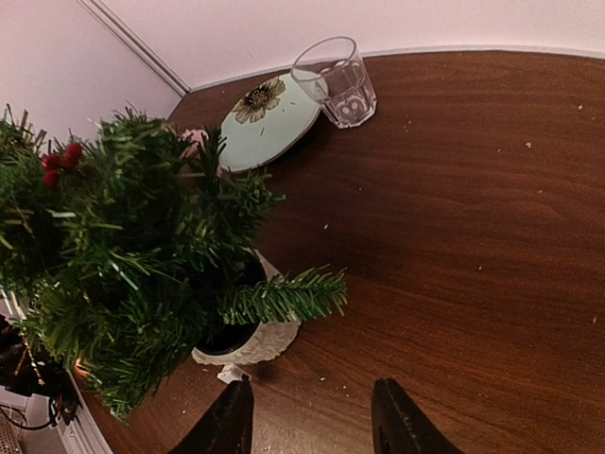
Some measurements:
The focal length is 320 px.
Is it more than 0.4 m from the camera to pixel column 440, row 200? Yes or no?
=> No.
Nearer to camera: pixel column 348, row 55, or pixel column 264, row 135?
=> Pixel column 348, row 55.
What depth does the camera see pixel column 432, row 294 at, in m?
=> 0.244 m.
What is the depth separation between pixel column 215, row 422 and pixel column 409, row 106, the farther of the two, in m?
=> 0.286 m.
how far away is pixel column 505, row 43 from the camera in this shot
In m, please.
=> 0.327 m.
